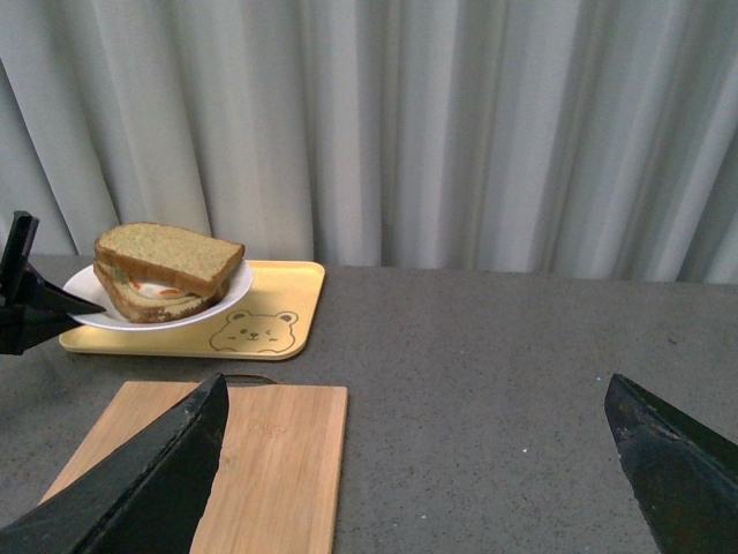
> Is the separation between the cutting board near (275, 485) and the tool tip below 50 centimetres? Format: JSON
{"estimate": true}
